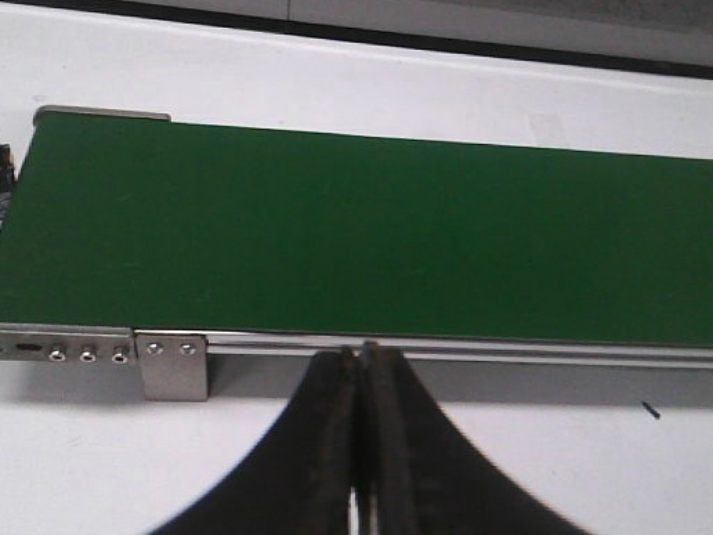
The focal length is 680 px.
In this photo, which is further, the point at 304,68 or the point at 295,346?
the point at 304,68

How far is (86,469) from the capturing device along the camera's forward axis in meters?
0.355

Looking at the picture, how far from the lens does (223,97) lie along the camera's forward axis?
539 millimetres

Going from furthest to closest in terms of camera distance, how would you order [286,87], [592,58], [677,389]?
[592,58]
[286,87]
[677,389]

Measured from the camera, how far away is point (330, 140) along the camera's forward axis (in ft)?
1.400

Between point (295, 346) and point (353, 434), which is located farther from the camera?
point (295, 346)

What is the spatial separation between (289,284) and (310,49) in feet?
1.009

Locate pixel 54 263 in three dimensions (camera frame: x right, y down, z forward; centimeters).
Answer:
(-15.2, -0.2, 34.4)

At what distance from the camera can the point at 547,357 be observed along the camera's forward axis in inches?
14.50

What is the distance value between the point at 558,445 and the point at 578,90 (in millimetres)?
347

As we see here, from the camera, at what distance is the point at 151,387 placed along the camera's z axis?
0.368 m

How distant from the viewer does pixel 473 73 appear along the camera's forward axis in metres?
0.603

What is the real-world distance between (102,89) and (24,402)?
0.856 feet

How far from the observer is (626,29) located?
606mm

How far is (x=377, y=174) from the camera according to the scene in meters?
0.415

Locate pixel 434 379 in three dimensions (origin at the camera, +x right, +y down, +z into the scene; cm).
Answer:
(4.8, 6.8, 41.6)

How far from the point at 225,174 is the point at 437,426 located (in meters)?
0.327

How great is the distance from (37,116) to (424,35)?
34.7 centimetres

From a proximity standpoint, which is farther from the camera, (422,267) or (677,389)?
(677,389)

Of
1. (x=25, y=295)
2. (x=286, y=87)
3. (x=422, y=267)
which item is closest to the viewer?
(x=25, y=295)

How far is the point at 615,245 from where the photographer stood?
1.343 ft

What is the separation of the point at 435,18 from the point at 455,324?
13.62 inches

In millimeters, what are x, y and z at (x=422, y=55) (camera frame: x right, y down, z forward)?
(60, -192, 608)
